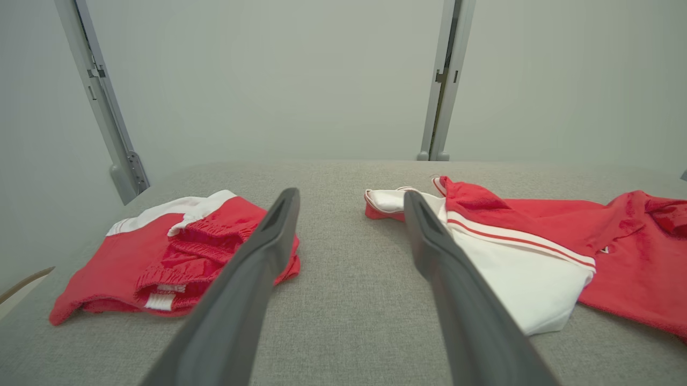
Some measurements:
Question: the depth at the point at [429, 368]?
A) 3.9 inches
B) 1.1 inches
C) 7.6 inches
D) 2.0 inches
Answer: C

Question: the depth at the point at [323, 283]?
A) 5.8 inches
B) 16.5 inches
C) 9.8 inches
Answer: C

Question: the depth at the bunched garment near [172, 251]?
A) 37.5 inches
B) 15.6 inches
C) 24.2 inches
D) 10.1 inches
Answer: D

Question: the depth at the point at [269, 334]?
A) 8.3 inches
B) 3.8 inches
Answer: A

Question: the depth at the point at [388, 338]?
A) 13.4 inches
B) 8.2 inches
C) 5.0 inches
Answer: B

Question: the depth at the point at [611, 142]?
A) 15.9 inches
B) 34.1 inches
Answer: B

